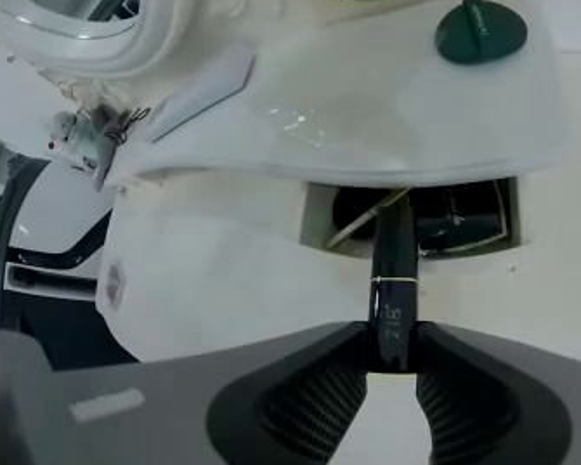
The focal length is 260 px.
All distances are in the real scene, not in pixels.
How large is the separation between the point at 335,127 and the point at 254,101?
0.320ft

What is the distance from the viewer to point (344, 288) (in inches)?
8.92

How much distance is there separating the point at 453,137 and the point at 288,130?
0.110 metres

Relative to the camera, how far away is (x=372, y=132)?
0.133 metres

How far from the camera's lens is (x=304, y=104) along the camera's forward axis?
0.567 ft

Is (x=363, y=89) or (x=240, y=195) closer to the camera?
(x=363, y=89)

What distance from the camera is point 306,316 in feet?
0.815

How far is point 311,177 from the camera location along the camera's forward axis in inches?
6.19

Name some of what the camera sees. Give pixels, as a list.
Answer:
- slim black makeup pen (391, 262)

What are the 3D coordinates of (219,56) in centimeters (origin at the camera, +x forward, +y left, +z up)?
(24.8, 8.4, 17.3)

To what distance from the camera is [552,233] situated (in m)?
0.122

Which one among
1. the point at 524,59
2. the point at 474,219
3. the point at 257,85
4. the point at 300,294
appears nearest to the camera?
the point at 524,59

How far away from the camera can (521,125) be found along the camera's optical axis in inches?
3.19

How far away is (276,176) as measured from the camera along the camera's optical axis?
18.0 cm

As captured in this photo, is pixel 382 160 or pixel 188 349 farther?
pixel 188 349

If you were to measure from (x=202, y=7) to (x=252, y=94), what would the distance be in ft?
0.306

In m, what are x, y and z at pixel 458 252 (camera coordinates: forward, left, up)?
(0.139, -0.101, -0.015)

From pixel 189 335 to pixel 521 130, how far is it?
0.413m
